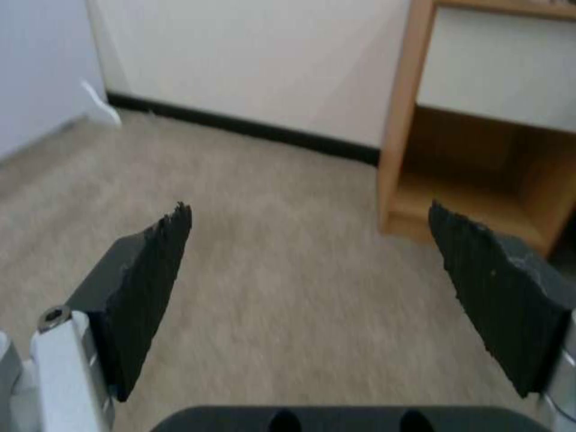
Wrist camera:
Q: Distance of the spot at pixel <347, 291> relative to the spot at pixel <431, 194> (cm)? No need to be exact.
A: Somewhere around 34cm.
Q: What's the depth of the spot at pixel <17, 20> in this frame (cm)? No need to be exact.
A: Around 87cm.
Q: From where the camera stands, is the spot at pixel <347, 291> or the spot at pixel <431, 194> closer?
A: The spot at pixel <347, 291>, I think.
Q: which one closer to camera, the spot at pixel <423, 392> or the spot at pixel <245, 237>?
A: Looks like the spot at pixel <423, 392>.
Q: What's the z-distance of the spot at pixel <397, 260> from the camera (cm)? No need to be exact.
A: Around 74cm.
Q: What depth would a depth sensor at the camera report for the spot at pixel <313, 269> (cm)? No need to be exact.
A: Its depth is about 70cm.
